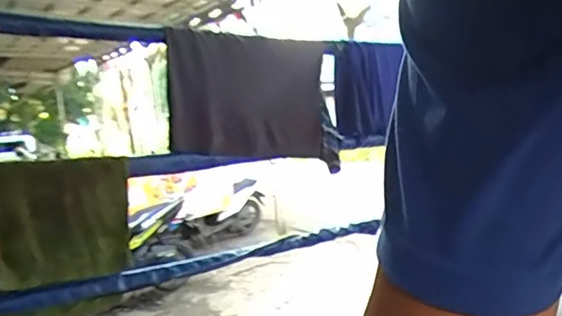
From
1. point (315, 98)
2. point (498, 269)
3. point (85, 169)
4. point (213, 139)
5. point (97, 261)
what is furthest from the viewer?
point (315, 98)

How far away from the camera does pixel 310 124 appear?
5.548 ft

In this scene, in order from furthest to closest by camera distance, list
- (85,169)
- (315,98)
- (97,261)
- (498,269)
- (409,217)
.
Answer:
(315,98)
(97,261)
(85,169)
(409,217)
(498,269)

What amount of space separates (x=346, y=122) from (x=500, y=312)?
63.08 inches

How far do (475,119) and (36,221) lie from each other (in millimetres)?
1093

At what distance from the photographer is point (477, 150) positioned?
0.197 metres

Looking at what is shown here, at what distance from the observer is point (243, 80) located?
5.021ft

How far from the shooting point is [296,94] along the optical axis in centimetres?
165.2

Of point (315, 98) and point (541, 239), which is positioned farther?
point (315, 98)

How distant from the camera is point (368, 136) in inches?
70.12

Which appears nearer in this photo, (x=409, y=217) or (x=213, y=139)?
(x=409, y=217)

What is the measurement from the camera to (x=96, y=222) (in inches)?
49.01

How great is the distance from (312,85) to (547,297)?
4.988 ft

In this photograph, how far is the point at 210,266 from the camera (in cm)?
147.3

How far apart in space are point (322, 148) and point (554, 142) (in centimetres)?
145.4

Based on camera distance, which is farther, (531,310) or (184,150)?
(184,150)

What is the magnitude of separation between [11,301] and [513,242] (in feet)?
4.056

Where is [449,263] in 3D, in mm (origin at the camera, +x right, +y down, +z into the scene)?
(64, 40, 197)

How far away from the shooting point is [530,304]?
19.3 cm

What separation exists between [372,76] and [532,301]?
64.61 inches

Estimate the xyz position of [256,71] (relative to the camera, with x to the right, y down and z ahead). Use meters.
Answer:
(-0.073, -0.259, 1.560)

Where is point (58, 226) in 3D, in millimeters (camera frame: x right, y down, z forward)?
(-498, 152, 1165)

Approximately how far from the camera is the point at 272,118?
1.598 m
